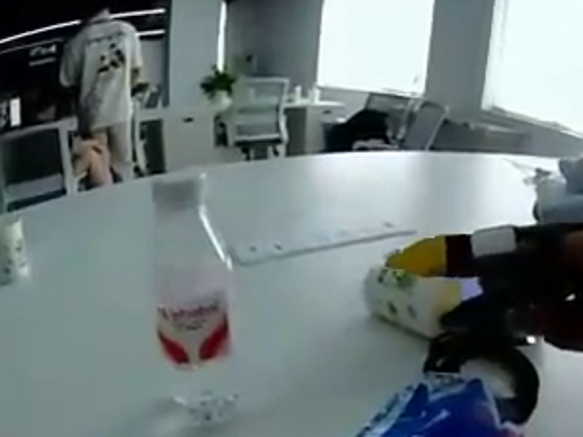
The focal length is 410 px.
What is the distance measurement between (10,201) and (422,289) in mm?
2238

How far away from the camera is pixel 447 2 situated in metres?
2.808

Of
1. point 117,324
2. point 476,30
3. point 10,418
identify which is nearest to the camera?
point 10,418

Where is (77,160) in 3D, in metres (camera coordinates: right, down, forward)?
(-1.211, -0.394, 2.117)

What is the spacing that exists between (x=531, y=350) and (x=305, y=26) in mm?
4812

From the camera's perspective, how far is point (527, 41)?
2318 mm

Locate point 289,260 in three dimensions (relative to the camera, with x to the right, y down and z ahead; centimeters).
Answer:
(-0.2, 5.4, 53.2)

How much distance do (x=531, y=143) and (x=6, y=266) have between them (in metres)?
2.786

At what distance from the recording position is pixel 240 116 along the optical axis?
3227 millimetres

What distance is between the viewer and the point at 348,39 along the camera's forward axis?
3.974 m

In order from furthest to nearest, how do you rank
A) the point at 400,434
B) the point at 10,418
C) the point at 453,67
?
1. the point at 453,67
2. the point at 10,418
3. the point at 400,434

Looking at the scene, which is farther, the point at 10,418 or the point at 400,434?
the point at 10,418

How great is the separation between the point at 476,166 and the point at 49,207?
3.907 ft

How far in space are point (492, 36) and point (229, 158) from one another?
86.19 inches

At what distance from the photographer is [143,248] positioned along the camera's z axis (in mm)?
582

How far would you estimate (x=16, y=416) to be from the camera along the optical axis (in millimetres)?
269

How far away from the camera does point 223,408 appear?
0.284 m

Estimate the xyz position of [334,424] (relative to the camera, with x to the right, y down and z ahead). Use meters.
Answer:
(0.029, 0.147, 0.269)

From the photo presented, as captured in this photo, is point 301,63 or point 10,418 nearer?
point 10,418

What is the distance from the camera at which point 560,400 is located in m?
0.275

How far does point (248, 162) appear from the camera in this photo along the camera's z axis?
109.6 cm

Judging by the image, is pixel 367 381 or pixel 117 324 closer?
pixel 367 381

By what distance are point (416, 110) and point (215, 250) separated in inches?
95.23
